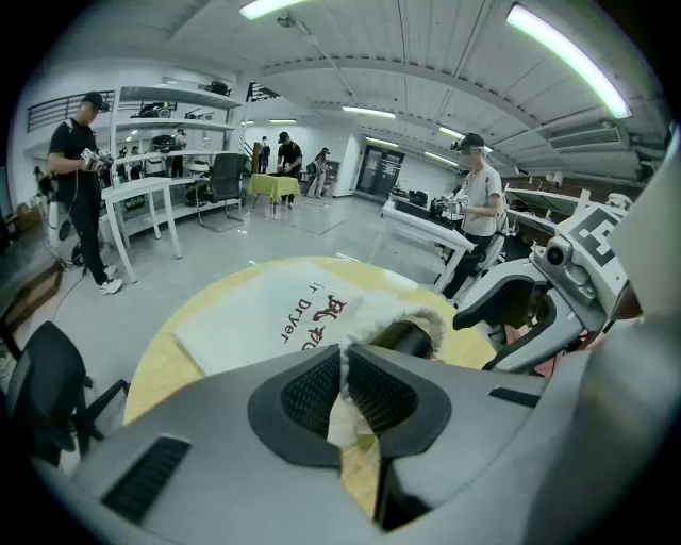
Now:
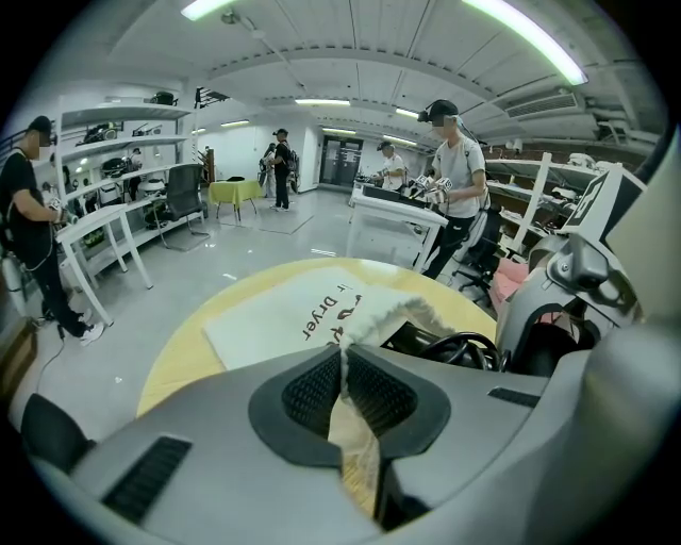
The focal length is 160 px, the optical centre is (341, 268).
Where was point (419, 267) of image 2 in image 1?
[439, 288]
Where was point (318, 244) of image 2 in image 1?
[344, 248]
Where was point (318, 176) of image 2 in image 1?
[356, 183]
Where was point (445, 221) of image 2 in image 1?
[469, 245]
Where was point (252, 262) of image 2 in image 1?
[278, 254]
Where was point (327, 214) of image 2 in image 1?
[358, 221]
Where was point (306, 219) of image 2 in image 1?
[337, 223]
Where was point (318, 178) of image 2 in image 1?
[355, 185]
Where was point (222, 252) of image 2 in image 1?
[252, 240]
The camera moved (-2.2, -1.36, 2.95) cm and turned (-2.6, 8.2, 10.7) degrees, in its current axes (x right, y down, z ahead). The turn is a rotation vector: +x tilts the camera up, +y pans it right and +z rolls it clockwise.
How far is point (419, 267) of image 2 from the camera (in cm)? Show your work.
Same point in image 1: (439, 288)
Lens distortion: too large to triangulate
Depth by eye ≈ 110.3 cm
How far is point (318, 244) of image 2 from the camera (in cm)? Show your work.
Same point in image 1: (344, 248)
Lens distortion: small
Without the rotation = (344, 248) rotated by (2.6, -8.2, -10.7) degrees = (317, 242)
Shift in y = 242 − 244 = -2 px, too small to triangulate
Depth by eye ≈ 224.1 cm
